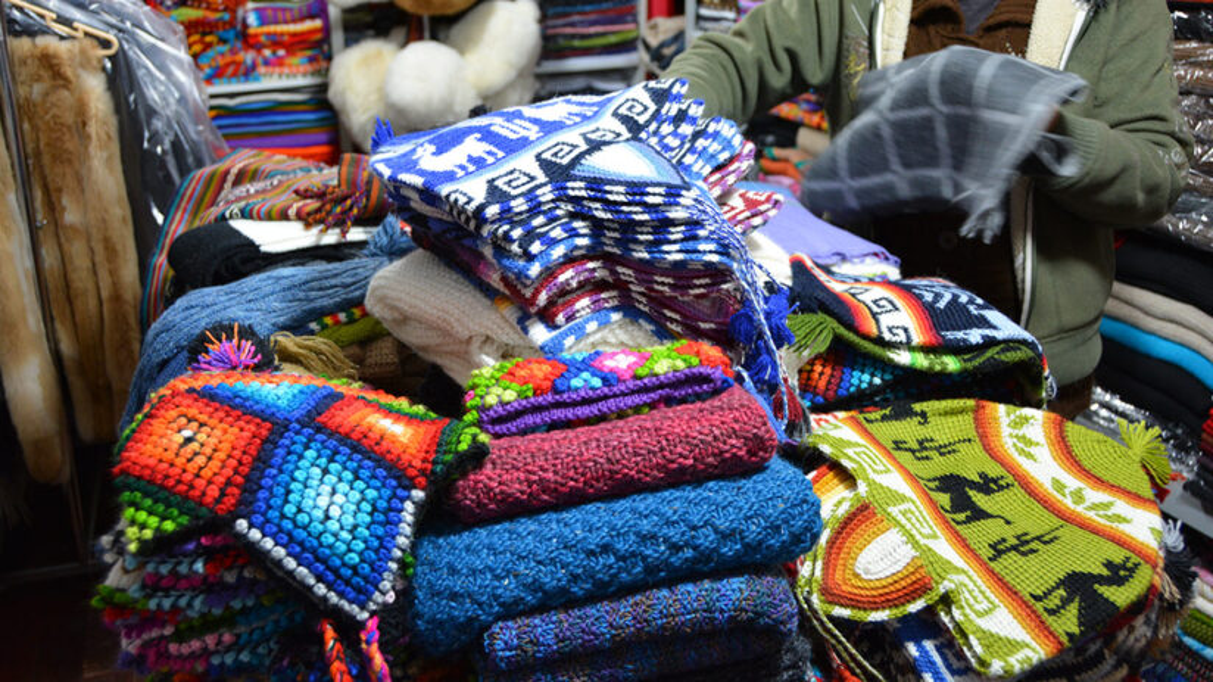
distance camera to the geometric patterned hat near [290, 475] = 82.0 centimeters
